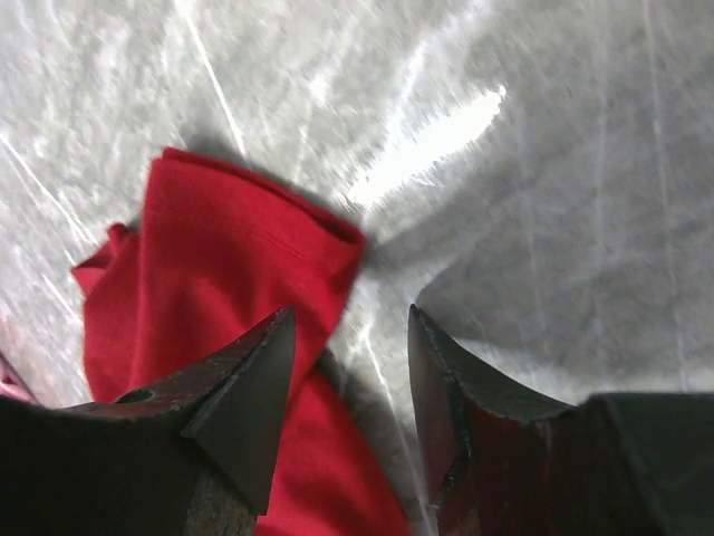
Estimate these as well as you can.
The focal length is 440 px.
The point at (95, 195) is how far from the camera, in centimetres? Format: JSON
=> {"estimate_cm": 23}
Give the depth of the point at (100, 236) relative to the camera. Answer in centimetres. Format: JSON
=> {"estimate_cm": 25}
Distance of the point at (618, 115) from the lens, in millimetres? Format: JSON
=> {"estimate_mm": 95}
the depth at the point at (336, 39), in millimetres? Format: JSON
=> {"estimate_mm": 121}
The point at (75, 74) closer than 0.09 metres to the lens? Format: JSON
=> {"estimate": false}
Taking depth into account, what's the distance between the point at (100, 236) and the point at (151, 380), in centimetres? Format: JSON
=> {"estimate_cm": 12}
